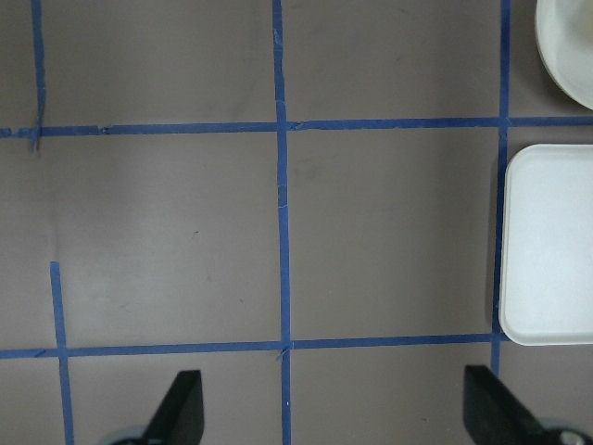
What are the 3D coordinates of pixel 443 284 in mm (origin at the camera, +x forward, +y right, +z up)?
(480, 161, -69)

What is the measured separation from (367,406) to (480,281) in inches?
7.52

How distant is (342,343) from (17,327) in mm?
357

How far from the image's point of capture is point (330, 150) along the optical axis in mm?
459

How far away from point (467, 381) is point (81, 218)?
42.9 centimetres

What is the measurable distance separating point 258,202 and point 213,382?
208mm

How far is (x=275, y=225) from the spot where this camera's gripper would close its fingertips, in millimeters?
312

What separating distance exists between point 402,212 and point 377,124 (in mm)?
98

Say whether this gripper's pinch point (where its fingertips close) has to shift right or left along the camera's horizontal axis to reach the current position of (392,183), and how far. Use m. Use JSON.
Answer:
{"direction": "right", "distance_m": 0.090}

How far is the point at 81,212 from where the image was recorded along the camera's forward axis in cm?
45.6

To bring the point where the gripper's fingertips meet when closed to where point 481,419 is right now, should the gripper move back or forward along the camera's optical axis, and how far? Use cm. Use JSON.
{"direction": "back", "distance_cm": 2.8}

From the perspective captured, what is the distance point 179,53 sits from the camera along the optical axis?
44.2 cm

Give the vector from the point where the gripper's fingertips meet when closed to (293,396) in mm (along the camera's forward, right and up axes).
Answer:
(328, -18, -139)

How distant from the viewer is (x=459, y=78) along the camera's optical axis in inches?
17.91

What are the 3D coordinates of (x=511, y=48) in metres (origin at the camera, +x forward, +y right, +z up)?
(0.453, 0.225, 0.183)

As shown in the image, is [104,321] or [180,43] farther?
[104,321]

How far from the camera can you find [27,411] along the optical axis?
48.0cm

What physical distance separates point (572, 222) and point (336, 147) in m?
0.27

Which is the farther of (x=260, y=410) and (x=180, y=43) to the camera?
(x=260, y=410)

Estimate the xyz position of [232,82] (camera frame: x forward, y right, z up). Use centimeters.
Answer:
(44.7, -6.9, 14.5)

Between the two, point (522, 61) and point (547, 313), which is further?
point (547, 313)

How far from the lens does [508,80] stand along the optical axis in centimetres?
45.7

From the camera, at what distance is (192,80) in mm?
445

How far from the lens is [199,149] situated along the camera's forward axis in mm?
453

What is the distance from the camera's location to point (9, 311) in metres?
0.47
